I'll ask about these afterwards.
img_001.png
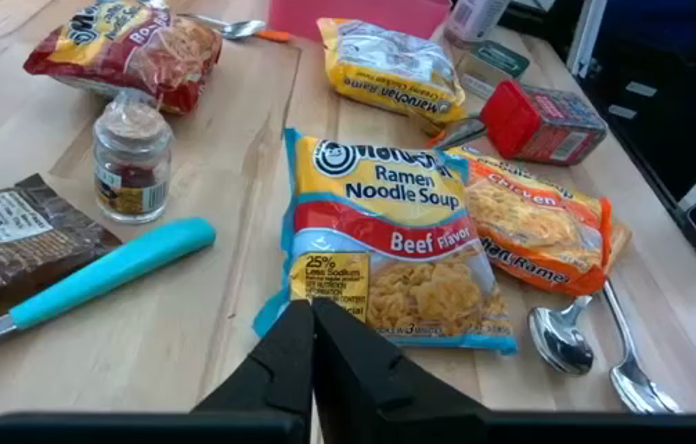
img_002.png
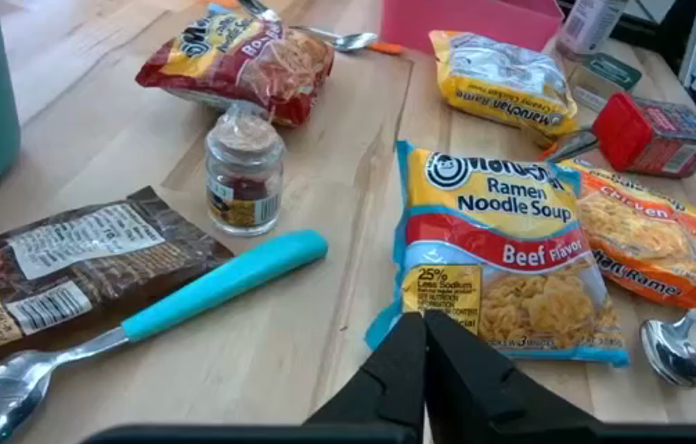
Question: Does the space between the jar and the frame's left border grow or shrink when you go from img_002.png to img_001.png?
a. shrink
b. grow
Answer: a

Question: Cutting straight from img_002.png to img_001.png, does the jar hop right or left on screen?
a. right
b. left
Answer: b

